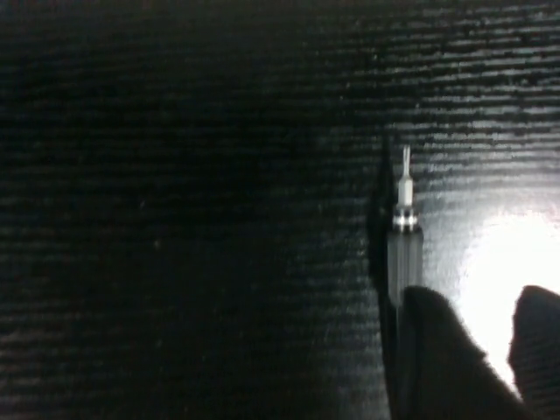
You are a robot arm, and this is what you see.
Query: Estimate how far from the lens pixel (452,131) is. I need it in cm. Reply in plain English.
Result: In camera coordinates, pixel (452,131) has a depth of 17.2 centimetres.
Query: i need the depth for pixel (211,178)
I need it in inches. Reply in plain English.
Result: The estimated depth of pixel (211,178) from the camera is 6.5 inches.
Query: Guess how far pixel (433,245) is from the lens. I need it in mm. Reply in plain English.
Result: The depth of pixel (433,245) is 179 millimetres.
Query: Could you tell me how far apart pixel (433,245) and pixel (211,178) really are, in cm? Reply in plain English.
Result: The direct distance between pixel (433,245) and pixel (211,178) works out to 7.7 centimetres.
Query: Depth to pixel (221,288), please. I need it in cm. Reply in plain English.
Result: From the lens, pixel (221,288) is about 17.4 centimetres away.
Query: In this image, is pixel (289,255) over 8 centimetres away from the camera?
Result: yes
